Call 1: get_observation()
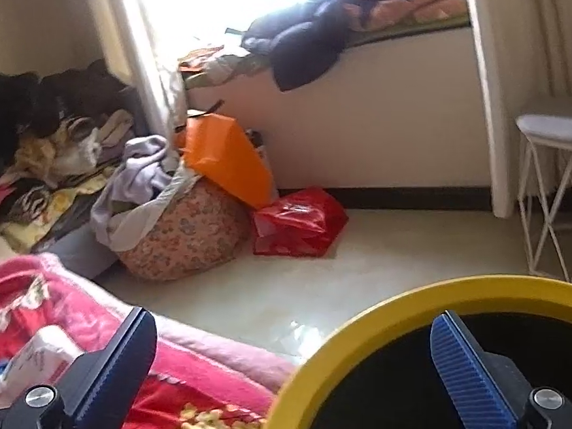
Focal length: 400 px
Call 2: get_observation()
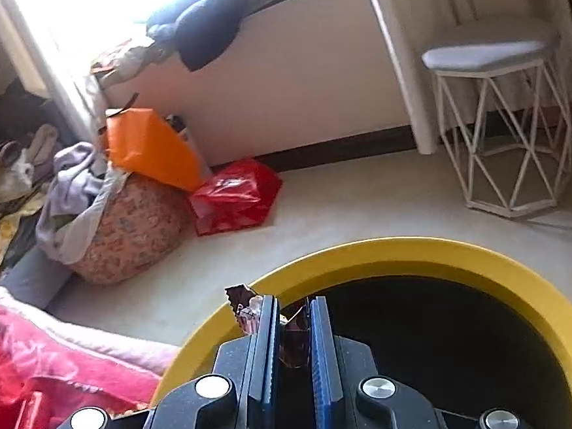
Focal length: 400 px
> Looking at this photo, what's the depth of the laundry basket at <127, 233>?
1.42 meters from the camera.
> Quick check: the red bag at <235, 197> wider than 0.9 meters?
no
